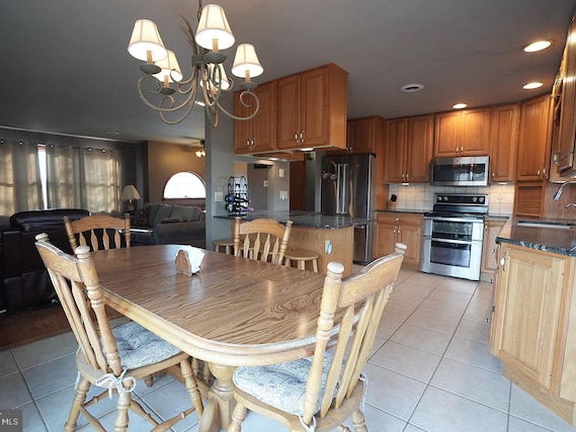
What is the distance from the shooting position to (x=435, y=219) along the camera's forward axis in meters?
4.09

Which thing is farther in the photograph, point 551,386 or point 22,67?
point 22,67

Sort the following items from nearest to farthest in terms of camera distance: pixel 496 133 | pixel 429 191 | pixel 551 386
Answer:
pixel 551 386 → pixel 496 133 → pixel 429 191

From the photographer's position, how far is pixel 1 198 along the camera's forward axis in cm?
544

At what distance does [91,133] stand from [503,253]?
6.98 meters

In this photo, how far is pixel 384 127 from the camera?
15.4 feet

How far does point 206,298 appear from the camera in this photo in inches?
45.1

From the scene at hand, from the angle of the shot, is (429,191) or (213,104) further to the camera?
(429,191)

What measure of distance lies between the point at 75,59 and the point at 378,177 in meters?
3.90

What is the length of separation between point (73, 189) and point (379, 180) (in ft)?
20.4

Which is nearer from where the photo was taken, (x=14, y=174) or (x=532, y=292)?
(x=532, y=292)

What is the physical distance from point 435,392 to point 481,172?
3.18 meters

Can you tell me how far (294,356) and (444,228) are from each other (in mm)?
3802

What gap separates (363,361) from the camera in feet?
3.33

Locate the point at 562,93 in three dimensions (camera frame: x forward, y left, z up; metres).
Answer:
(2.16, -1.88, 0.84)

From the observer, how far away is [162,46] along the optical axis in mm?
1455

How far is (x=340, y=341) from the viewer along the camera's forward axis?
2.65 feet

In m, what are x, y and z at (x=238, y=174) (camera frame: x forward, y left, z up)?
(3.63, 0.60, 0.50)

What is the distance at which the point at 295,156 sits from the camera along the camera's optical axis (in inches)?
155

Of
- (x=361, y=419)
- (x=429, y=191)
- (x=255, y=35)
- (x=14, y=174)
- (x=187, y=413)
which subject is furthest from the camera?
(x=14, y=174)

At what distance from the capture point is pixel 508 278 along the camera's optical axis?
184cm

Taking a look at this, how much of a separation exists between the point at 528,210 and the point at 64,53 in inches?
200

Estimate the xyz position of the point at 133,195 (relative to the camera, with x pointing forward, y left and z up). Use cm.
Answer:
(661, 344, 45)
